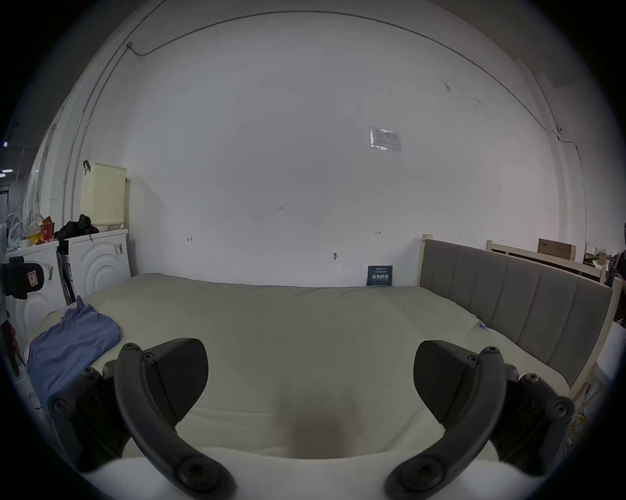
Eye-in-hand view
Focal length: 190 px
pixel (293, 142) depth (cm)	102.5
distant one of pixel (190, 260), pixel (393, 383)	pixel (190, 260)
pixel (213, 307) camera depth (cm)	72.7
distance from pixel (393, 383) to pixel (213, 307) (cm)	74.7
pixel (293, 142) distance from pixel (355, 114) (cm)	46.5
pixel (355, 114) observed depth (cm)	100.6
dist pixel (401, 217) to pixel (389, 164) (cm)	36.4
